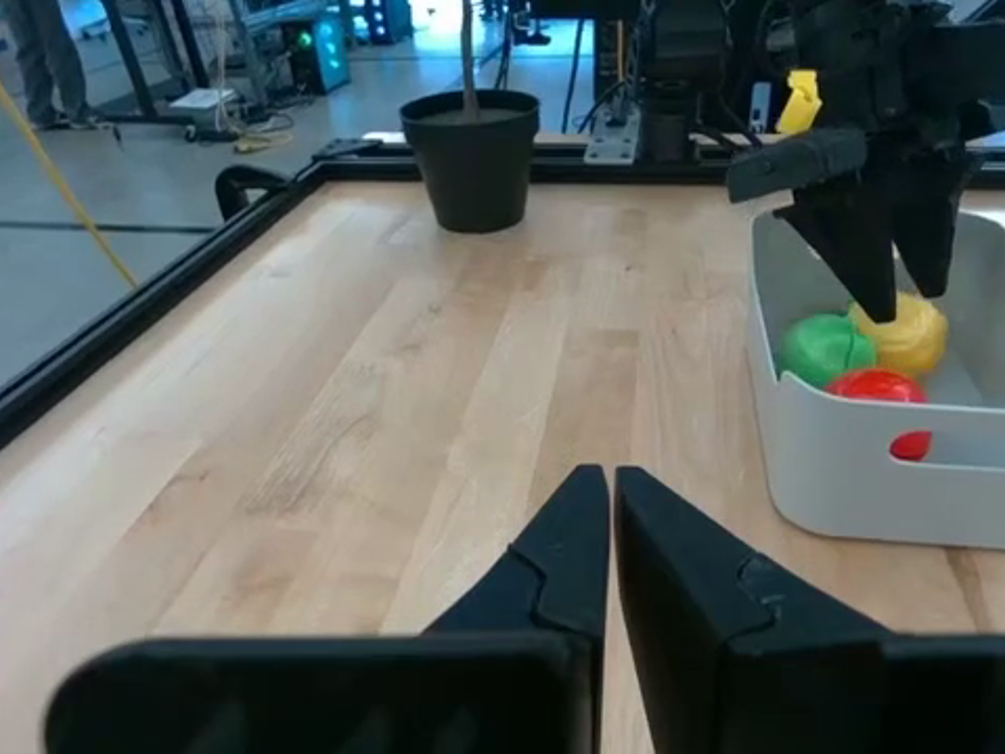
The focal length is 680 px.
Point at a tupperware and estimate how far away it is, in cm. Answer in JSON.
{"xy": [966, 472], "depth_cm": 26.3}
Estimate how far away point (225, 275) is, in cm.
54.9
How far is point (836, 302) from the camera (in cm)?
42.2
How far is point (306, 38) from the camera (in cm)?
436.9
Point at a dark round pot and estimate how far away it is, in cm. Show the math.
Location: (474, 156)
Edge pixels: (417, 161), (530, 161)
Apparent span = 530 − 417 = 113 px
True span ≈ 9.5 cm
Distance from the camera = focal length × true span / apparent span = 680 × 9.5 / 113 = 57.2 cm
